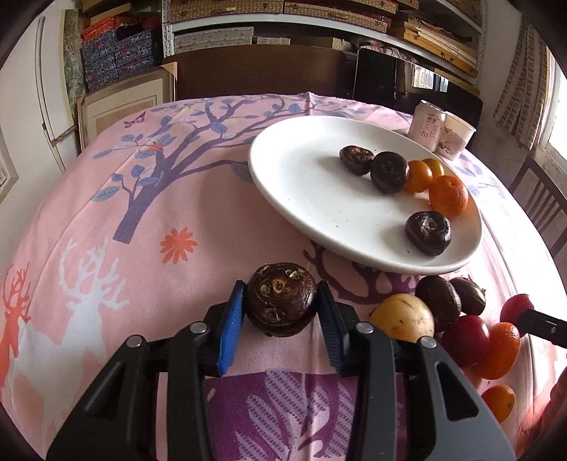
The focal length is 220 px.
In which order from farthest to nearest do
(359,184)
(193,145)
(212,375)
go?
1. (193,145)
2. (359,184)
3. (212,375)

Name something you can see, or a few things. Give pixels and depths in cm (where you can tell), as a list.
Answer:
- dark brown water chestnut [281, 304]
- chair [542, 202]
- white plate [301, 184]: 20.3 cm

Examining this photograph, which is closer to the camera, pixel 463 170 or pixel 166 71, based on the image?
pixel 463 170

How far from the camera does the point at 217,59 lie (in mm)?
750

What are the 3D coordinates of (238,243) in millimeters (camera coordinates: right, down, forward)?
(-32, 7, 162)

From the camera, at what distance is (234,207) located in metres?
0.18

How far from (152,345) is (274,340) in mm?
70

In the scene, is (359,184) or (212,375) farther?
(359,184)

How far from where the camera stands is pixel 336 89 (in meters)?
0.89

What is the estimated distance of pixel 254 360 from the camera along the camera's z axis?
0.11 metres

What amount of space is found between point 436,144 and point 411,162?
21.0 centimetres

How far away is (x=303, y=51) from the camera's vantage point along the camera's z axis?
2.485 feet

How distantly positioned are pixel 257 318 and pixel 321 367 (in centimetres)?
4.9

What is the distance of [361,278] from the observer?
0.482ft

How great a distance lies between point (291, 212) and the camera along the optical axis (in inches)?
5.29

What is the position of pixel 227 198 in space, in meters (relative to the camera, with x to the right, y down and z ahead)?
(-0.048, -0.032, 0.194)

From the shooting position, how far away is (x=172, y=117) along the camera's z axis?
34.1 centimetres

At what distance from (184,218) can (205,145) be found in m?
0.14
